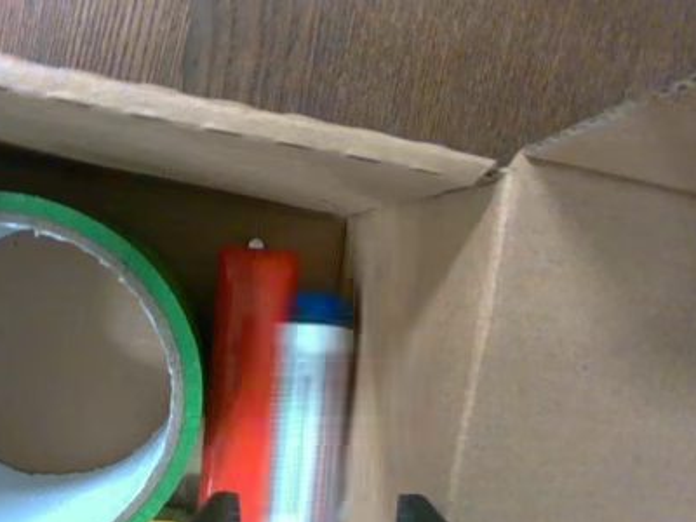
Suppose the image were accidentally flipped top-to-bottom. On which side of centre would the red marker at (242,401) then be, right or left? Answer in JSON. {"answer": "left"}
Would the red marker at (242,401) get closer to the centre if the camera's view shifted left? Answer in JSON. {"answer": "yes"}
